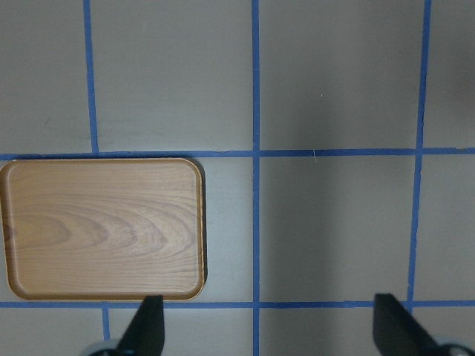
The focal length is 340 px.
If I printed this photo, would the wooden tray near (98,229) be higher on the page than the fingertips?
yes
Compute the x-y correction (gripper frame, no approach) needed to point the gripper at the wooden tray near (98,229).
23.2 centimetres left / 6.0 centimetres down
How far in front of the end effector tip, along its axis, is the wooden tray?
36.9 centimetres
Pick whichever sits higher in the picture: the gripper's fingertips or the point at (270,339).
the gripper's fingertips
